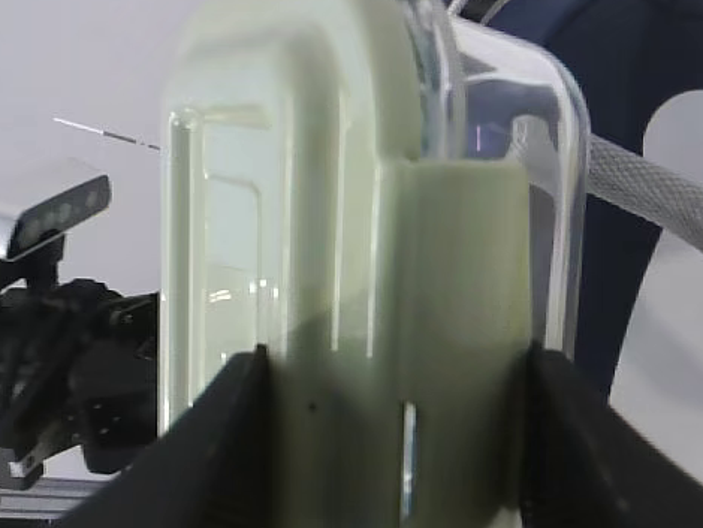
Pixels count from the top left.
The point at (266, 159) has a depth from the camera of 0.115 m.
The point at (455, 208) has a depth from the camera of 0.098 m.
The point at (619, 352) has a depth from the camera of 0.257 m.
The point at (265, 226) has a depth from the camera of 0.117 m.
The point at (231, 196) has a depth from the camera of 0.131 m.
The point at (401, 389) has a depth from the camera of 0.098 m.
